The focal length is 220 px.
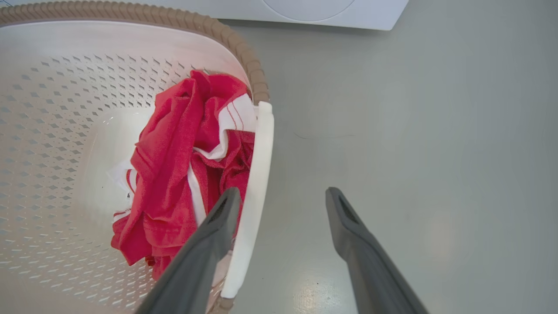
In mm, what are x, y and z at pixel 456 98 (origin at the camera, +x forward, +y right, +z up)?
(257, 218, 72)

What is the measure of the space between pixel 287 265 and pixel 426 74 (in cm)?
29.2

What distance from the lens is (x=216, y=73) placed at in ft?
0.60

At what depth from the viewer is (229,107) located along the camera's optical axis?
0.15 m

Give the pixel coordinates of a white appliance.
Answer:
(327, 11)

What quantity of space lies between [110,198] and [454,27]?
502 mm

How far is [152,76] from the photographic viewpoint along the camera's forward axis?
22.5 centimetres

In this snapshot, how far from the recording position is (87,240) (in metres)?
0.26

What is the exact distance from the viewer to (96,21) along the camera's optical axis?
6.43 inches

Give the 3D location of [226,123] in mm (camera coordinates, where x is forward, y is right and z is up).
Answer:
(151, -35, 24)

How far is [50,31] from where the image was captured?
6.92 inches

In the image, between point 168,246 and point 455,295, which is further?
point 455,295

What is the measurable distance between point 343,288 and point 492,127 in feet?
0.86

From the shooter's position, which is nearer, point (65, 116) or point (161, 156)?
point (161, 156)

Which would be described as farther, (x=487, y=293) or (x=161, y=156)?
(x=487, y=293)

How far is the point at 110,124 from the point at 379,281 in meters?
0.36

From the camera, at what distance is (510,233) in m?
0.23

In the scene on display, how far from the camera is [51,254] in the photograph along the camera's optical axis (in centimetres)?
22.3
